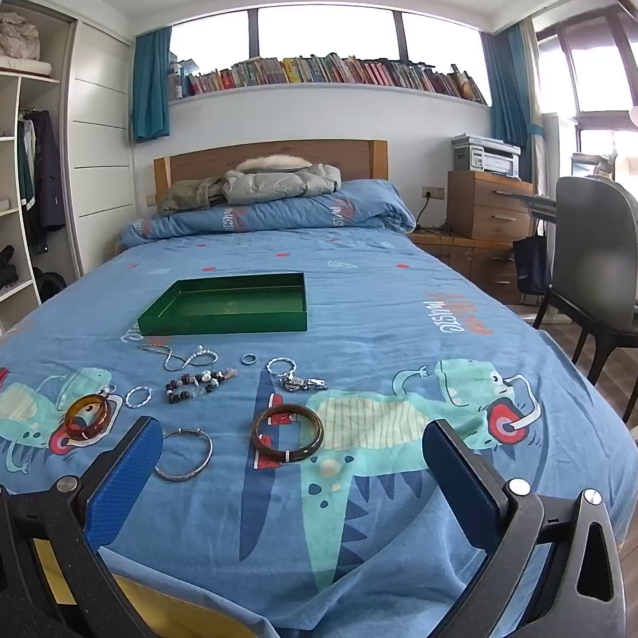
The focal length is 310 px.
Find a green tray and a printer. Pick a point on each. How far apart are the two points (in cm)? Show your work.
Green tray: pixel (251, 302), depth ~ 61.9 cm
Printer: pixel (473, 153), depth ~ 142.5 cm
Offset in the image plane ~ 156.8 cm
Depth offset = 142.5 - 61.9 = 80.6 cm
Total distance = sqrt(offset in the image plane**2 + depth offset**2) = sqrt(156.8**2 + 80.6**2) = 176.3 cm
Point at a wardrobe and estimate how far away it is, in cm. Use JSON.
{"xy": [81, 113], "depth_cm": 114.0}
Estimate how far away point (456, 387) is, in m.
0.346
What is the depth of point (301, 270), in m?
0.831
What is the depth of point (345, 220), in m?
1.452
